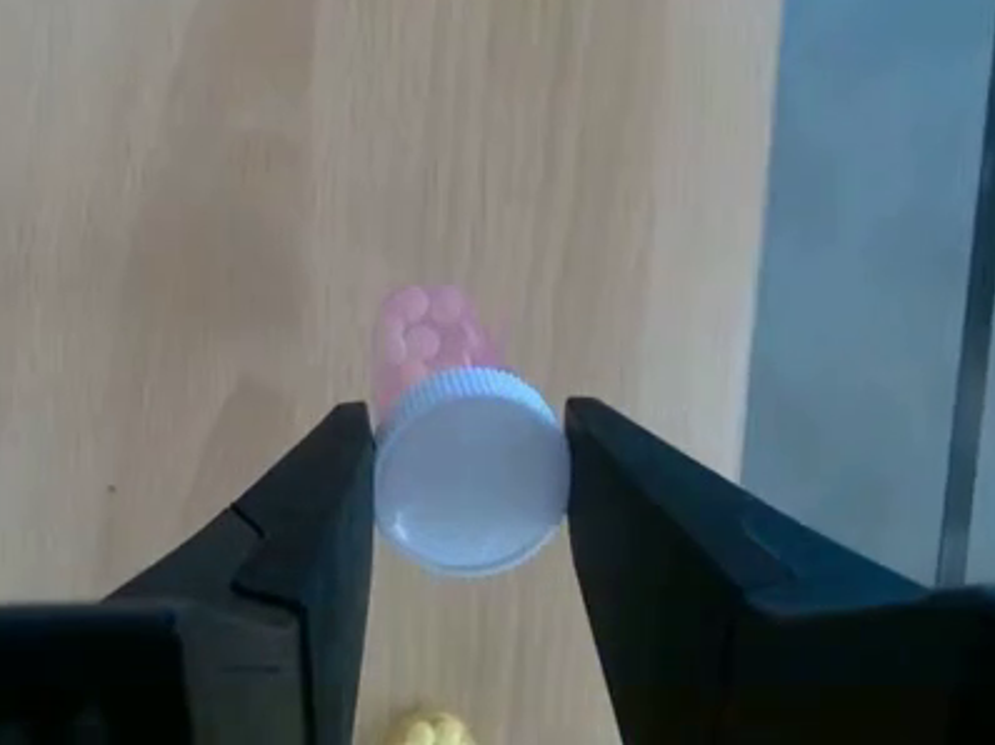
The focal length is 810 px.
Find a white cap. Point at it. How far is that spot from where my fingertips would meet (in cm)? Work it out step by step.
Where the fingertips would meet: pixel (475, 434), depth ~ 10.9 cm
White cap: pixel (471, 466), depth ~ 10.1 cm
Forward = object depth - fingertip depth = 10.1 - 10.9 = -0.8 cm
Right of the fingertips ~ -0.1 cm
Down from the fingertips ~ 0.3 cm
Straight-line distance = sqrt(forward**2 + right**2 + down**2) = sqrt((-0.8)**2 + (-0.1)**2 + 0.3**2) = 0.9 cm
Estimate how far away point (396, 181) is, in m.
0.17
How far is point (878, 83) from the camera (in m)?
1.38
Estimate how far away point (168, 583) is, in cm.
6.1
